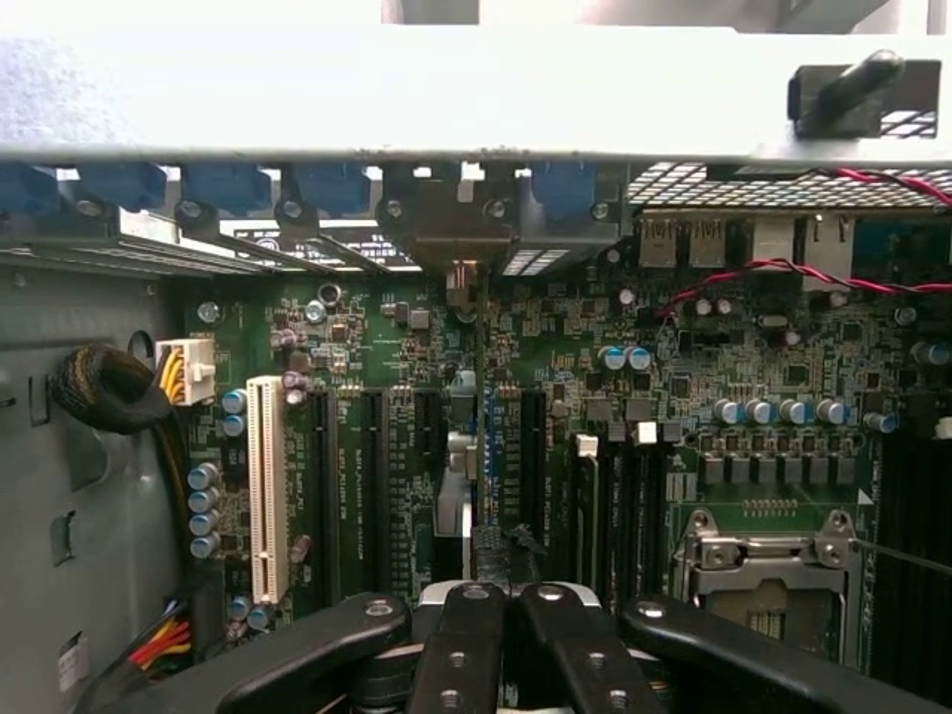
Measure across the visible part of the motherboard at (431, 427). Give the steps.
Physical span ~ 27.3 cm
Endpoints: (190, 418), (879, 446)
Span in pixels = sqrt((879 - 190)**2 + (446 - 418)**2) = 690 px
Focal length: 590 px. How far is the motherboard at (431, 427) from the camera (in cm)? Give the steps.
Distance = focal length * physical span / span in pixels = 590 * 27.3 / 690 = 23.3 cm
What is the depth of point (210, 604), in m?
0.220
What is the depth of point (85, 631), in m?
0.182
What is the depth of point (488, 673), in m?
0.080
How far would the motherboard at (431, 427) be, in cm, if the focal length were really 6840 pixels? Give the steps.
Distance = focal length * physical span / span in pixels = 6840 * 27.3 / 690 = 270.6 cm
